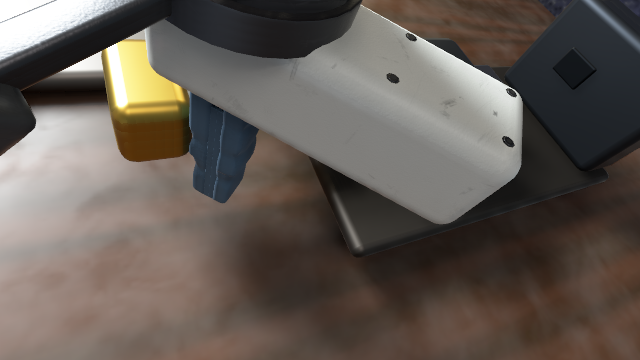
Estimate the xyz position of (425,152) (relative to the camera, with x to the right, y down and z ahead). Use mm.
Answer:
(32, -8, 108)

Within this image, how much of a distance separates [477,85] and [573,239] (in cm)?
28.3

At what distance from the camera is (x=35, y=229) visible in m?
0.19

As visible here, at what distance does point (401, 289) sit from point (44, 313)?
0.20m

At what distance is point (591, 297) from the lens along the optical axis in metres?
0.29

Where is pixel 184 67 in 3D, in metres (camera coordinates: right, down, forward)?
(-0.046, -0.038, 0.120)

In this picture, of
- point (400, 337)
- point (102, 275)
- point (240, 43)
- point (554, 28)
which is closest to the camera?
point (240, 43)

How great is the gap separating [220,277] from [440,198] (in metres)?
0.14

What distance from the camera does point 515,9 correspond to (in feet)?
1.92

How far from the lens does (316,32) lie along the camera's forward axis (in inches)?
3.77

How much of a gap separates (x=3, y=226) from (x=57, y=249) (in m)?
0.03

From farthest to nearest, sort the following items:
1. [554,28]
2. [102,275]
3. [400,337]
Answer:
[554,28]
[400,337]
[102,275]

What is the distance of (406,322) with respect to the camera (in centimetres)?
22.8

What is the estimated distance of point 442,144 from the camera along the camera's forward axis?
4.11 inches

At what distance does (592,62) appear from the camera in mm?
304

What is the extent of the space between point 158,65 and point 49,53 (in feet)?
0.17

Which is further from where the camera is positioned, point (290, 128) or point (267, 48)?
point (290, 128)

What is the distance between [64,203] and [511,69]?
1.326ft

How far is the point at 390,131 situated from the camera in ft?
0.35

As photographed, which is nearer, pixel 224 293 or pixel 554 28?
pixel 224 293

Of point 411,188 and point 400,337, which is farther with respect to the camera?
point 400,337

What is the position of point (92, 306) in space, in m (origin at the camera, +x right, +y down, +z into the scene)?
(-0.116, 0.064, 0.180)

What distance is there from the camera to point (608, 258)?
32.1 centimetres
